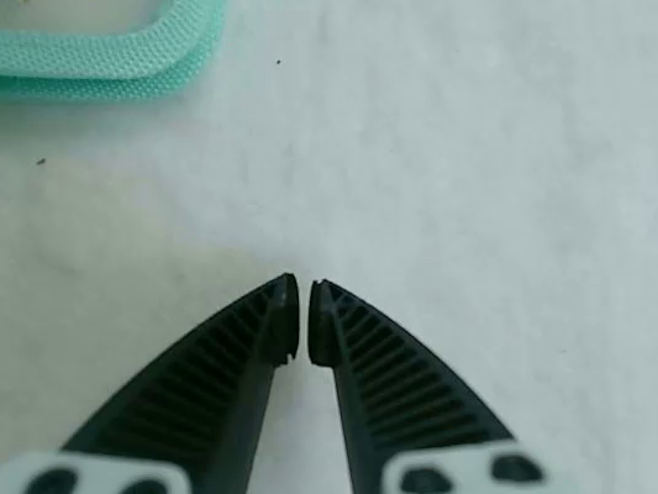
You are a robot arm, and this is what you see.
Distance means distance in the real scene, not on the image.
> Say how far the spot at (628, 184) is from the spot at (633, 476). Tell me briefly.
Somewhere around 84 mm.
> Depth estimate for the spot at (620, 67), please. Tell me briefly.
Around 165 mm.
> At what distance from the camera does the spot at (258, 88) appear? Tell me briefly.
Maybe 163 mm.
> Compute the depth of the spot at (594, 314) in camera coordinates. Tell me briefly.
Somewhere near 162 mm.
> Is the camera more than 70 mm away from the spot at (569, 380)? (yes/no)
yes
